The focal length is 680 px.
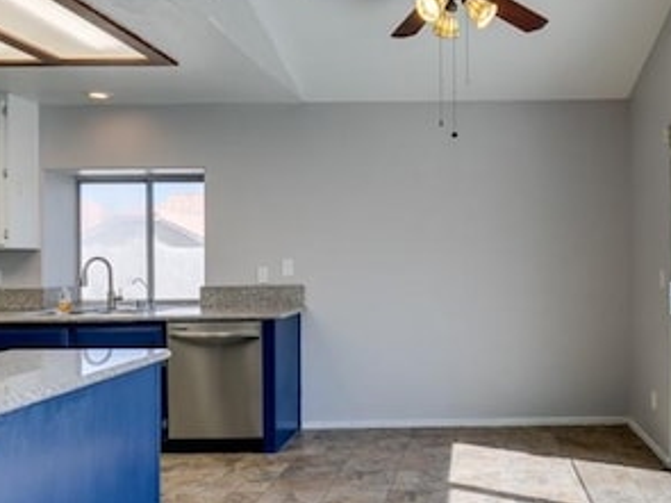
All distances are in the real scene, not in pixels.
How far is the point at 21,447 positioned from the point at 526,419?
368 cm

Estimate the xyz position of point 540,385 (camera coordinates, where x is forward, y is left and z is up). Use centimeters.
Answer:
(498, -156, -102)

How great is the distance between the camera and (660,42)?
13.1 ft

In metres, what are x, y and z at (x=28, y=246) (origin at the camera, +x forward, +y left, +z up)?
(5.39, 2.10, 0.03)

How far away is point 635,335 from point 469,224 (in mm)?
1490

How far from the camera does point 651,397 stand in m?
4.26

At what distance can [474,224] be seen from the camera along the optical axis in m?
5.08

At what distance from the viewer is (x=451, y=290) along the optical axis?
5.11 metres

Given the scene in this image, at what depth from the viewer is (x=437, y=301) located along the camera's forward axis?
513cm

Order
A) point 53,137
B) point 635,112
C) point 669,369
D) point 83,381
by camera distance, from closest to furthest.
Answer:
point 83,381 < point 669,369 < point 635,112 < point 53,137

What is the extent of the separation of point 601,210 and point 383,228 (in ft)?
5.48

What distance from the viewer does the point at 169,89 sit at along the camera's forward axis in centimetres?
496

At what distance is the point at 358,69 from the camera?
4.74 m

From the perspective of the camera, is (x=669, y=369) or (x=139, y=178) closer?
(x=669, y=369)

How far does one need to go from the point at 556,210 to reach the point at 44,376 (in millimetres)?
3698

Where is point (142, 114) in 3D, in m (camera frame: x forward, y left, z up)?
(5.48, 1.37, 1.02)

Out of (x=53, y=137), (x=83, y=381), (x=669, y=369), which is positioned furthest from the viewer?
(x=53, y=137)

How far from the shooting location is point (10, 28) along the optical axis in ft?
12.3

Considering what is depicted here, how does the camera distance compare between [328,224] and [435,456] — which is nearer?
[435,456]

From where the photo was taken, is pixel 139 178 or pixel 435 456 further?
pixel 139 178

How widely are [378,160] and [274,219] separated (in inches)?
35.5

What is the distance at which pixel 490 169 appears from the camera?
506 cm

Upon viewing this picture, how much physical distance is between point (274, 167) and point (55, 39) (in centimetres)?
177
